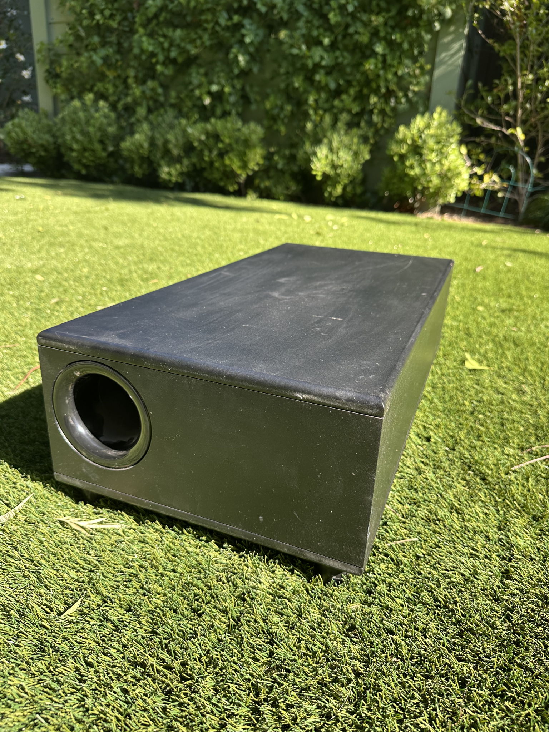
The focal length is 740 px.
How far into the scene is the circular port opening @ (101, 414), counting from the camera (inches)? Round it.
27 in
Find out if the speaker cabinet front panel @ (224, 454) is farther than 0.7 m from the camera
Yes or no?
No
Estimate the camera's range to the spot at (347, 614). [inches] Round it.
22 in
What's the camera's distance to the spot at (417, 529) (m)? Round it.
0.64 m
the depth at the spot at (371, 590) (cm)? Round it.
57 cm
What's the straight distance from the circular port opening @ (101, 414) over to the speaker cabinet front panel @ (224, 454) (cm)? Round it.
18 cm
